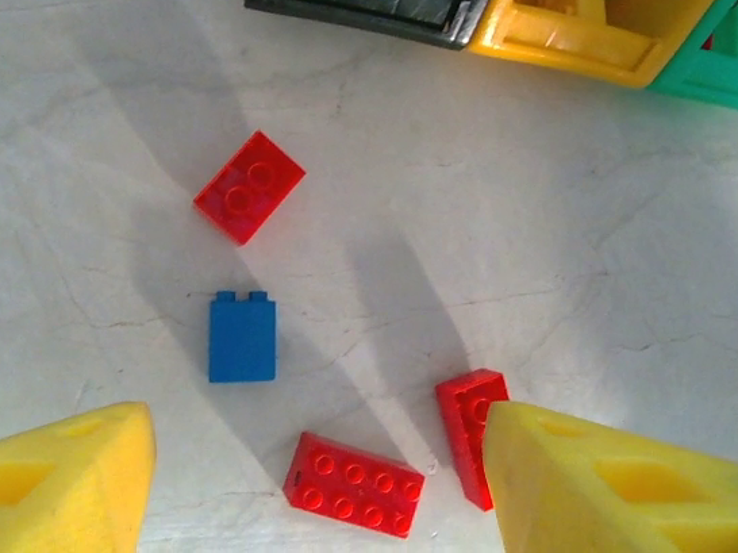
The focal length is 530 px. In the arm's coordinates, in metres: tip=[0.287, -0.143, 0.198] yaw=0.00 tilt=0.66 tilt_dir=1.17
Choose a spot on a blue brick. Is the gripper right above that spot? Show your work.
Blue brick: pixel (239, 323)
Spot straight below the gripper: (214, 354)
Offset right in the image: about 0.011 m
Offset up in the image: about 0.014 m
Image right, in the arm's axes = (cos(yaw), sin(yaw)) = (cos(0.00), sin(0.00)) = (1.000, 0.000)
Image up, in the arm's axes = (-sin(yaw), cos(yaw)) = (0.000, 1.000)
Move = offset right * image right + offset up * image up = 0.011 * (1.000, 0.000) + 0.014 * (0.000, 1.000) = (0.011, 0.014) m
Goal = tip + move = (0.287, -0.143) + (0.011, 0.014) = (0.298, -0.129) m
Length of the move = sqrt(0.011^2 + 0.014^2) = 0.018 m
Lined up (within 0.02 m)? 0.018 < 0.02, so yes
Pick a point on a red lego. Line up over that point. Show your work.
Red lego: pixel (339, 482)
Spot straight below the gripper: (214, 354)
Offset right in the image: about 0.059 m
Offset up in the image: about -0.061 m
Image right, in the arm's axes = (cos(yaw), sin(yaw)) = (cos(0.00), sin(0.00)) = (1.000, 0.000)
Image up, in the arm's axes = (-sin(yaw), cos(yaw)) = (0.000, 1.000)
Move = offset right * image right + offset up * image up = 0.059 * (1.000, 0.000) + (-0.061) * (0.000, 1.000) = (0.059, -0.061) m
Goal = tip + move = (0.287, -0.143) + (0.059, -0.061) = (0.346, -0.204) m
Length of the move = sqrt(0.059^2 + (-0.061)^2) = 0.085 m
Lined up before moving (within 0.02 m)? 0.085 >= 0.02, so no
